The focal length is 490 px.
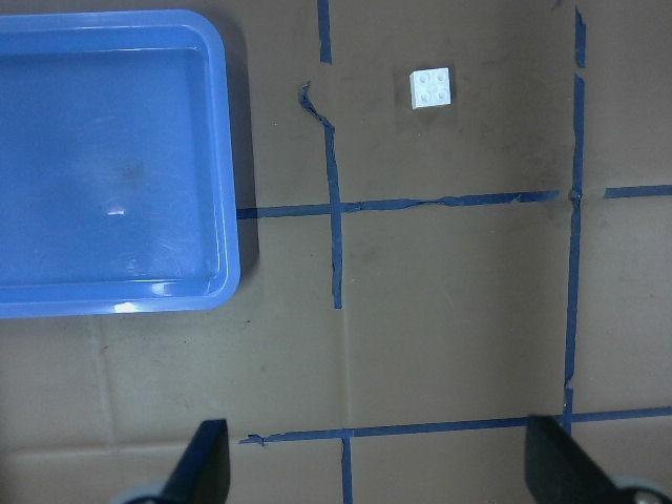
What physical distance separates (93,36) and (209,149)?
13.4 centimetres

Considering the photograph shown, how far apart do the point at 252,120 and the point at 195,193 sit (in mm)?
89

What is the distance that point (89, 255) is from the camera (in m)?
0.478

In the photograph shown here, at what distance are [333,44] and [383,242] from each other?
0.190m

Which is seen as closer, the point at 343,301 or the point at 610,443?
the point at 343,301

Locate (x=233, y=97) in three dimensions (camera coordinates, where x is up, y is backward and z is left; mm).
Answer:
(144, -454, 97)

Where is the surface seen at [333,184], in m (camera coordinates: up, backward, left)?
(0.065, -0.471, 0.005)

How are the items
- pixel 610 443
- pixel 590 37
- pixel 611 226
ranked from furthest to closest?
pixel 610 443 > pixel 611 226 > pixel 590 37

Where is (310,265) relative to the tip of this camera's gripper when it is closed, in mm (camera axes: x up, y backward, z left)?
(45, -324, 39)

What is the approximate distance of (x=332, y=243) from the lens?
0.481 metres

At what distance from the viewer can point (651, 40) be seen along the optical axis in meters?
0.456

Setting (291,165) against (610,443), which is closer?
(291,165)

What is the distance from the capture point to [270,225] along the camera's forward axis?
476mm

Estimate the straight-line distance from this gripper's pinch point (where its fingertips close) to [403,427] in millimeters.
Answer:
388

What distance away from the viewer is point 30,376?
501mm

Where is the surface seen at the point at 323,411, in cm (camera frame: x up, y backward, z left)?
(-16.7, -51.4, 1.5)

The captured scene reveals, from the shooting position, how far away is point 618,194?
481mm

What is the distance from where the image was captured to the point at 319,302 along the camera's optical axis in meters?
0.492

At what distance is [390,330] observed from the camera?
0.499 metres

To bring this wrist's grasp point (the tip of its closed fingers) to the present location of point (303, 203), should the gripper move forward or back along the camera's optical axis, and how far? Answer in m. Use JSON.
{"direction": "forward", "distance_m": 0.313}

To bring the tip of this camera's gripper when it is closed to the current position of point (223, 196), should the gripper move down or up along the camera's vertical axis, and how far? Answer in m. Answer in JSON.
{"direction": "up", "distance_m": 0.107}

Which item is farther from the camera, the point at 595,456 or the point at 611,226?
the point at 595,456

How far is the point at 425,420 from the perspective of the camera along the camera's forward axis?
51.9 cm

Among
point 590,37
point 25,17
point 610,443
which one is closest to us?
point 25,17

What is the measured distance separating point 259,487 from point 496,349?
29.4 cm

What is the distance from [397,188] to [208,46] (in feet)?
0.690

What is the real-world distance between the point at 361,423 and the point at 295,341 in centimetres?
11.5
